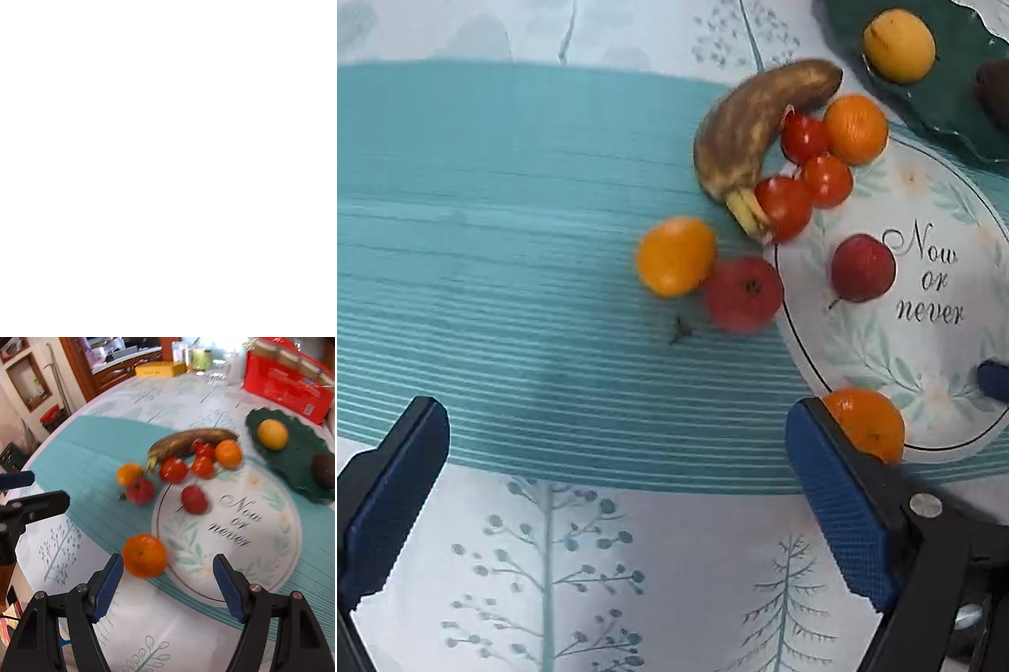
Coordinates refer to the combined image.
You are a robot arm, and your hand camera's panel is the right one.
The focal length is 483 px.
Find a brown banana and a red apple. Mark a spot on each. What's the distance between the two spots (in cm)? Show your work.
Brown banana: at (759, 117), depth ≈ 22.1 cm
Red apple: at (745, 293), depth ≈ 19.1 cm
Gap in the image plane ≈ 8.7 cm
Depth gap = 22.1 - 19.1 = 3.0 cm
Distance = √(gap in the image plane² + depth gap²) = √(8.7² + 3.0²) = 9.2 cm
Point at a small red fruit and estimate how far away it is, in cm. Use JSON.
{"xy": [864, 267], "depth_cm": 20.0}
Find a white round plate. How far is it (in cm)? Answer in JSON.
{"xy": [959, 371], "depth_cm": 20.7}
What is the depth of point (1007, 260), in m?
0.238
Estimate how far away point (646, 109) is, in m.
0.262
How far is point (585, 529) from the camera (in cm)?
17.5
